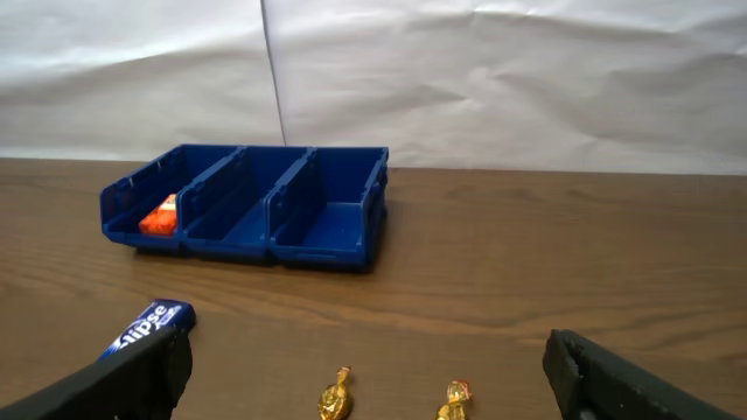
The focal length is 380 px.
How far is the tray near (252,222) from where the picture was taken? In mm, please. 481 mm
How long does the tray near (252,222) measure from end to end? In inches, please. 12.2 in
